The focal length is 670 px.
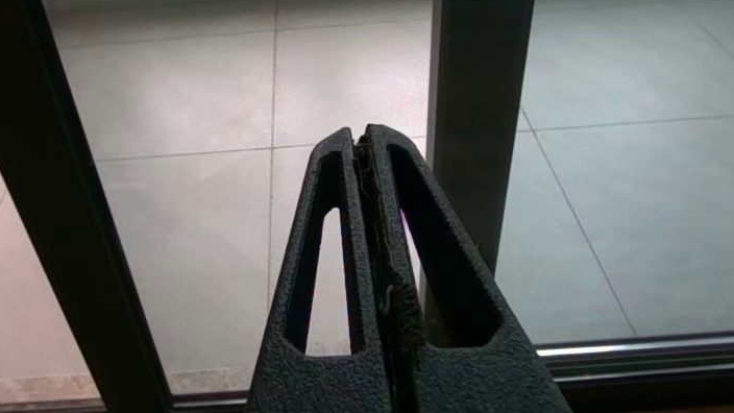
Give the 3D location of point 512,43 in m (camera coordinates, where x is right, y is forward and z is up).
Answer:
(0.135, 0.639, 0.155)

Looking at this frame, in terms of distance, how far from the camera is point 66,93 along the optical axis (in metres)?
0.582

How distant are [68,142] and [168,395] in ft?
1.509

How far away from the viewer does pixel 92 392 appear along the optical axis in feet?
3.631

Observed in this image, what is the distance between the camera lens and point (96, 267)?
72.9 centimetres

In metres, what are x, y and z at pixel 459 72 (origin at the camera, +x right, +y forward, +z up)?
(0.088, 0.663, 0.132)

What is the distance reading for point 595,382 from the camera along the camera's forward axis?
106.1 centimetres

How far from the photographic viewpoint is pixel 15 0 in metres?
0.517

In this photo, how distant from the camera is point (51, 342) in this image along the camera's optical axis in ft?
3.916

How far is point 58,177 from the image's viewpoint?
64.1 cm

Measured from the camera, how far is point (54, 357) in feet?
3.850

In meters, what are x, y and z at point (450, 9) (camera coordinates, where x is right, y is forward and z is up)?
(0.075, 0.616, 0.181)

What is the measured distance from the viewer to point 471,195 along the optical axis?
75.1 centimetres
